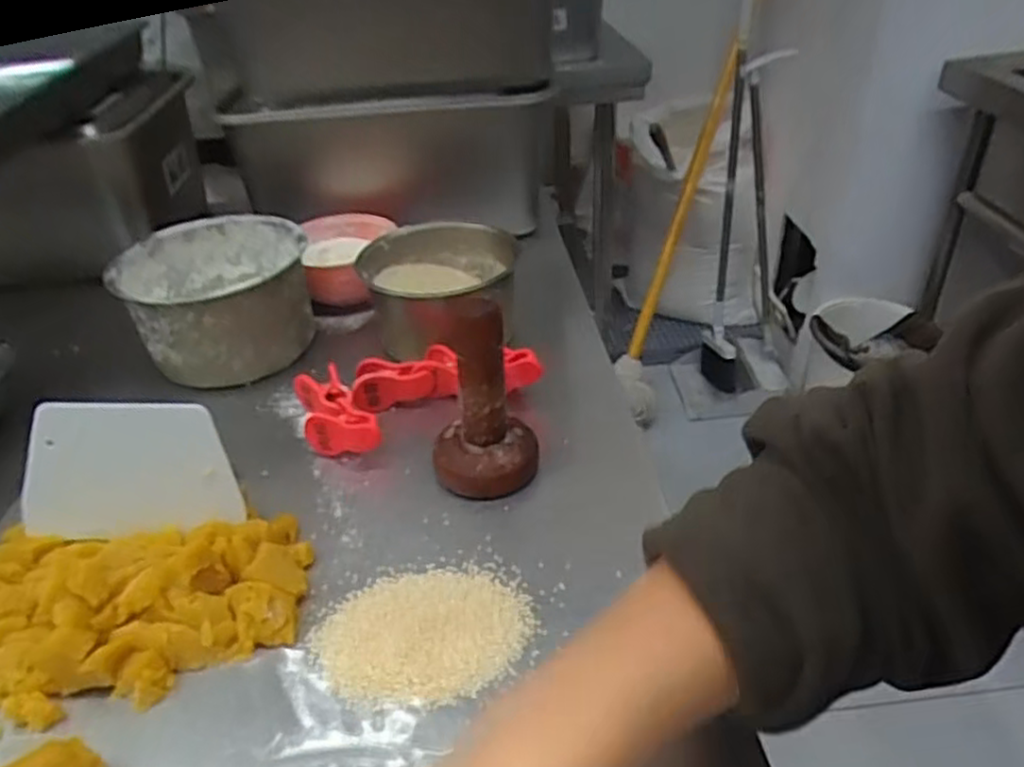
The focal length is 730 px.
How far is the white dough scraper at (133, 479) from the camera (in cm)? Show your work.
Endpoints: (19, 500), (245, 500)
Real span: about 13.4 cm
Apparent span = 245 - 19 = 226 px
Depth = focal length * real span / apparent span = 730 * 13.4 / 226 = 43.3 cm
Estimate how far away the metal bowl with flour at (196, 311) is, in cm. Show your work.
Endpoints: (105, 287), (308, 287)
Real span: about 17.4 cm
Apparent span = 308 - 105 = 203 px
Depth = focal length * real span / apparent span = 730 * 17.4 / 203 = 62.6 cm
